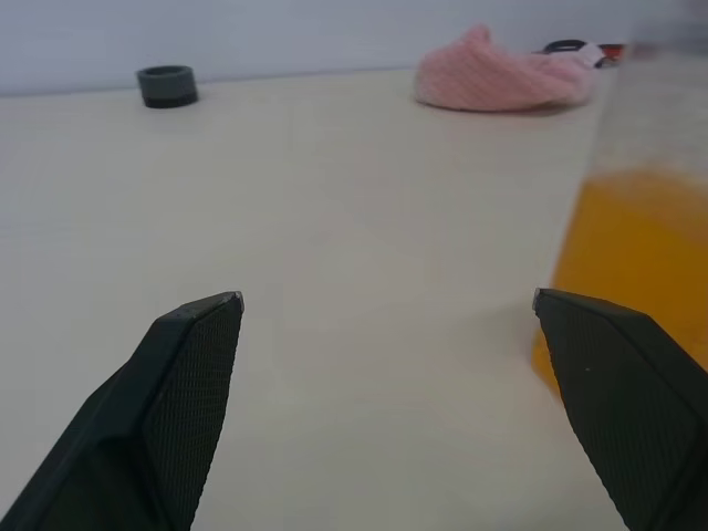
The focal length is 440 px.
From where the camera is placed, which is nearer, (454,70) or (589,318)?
(589,318)

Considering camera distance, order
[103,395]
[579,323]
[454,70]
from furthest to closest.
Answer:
[454,70]
[579,323]
[103,395]

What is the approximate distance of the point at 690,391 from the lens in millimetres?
61

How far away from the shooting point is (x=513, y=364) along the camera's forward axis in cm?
18.7

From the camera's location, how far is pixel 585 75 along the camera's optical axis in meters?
0.47

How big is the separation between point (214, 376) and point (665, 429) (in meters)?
0.07

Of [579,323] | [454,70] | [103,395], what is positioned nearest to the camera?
[103,395]

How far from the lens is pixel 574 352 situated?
0.286 ft

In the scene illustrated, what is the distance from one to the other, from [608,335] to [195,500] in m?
0.08

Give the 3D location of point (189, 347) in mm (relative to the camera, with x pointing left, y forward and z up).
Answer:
(27, 72, -13)

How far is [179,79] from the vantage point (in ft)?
1.59

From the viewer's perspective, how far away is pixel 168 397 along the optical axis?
0.210 ft

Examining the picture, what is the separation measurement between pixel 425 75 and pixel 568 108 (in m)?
0.16

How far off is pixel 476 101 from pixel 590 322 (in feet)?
1.38

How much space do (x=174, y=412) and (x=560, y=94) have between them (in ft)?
1.60

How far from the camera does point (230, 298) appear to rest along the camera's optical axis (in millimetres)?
97

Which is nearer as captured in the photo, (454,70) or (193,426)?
(193,426)

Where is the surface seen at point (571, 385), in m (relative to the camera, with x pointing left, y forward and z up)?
(-0.044, 0.088, -0.023)

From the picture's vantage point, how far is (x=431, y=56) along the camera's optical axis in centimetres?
45.9

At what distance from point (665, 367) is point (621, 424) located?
0.51 inches

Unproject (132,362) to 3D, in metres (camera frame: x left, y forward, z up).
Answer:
(0.034, 0.067, -0.014)

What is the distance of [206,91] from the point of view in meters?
0.55
